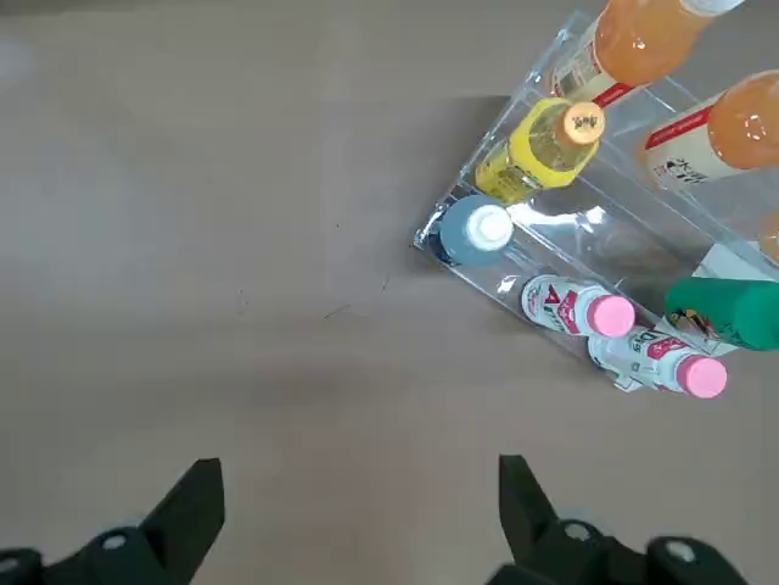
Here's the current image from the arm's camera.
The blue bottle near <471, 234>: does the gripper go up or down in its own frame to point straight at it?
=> up
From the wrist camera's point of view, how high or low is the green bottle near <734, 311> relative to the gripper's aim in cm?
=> up 0.7 cm
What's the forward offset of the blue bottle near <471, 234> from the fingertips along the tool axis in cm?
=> 26.3 cm
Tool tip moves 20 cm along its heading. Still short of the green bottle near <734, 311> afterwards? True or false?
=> true
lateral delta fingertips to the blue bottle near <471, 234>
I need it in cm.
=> right 7.7 cm
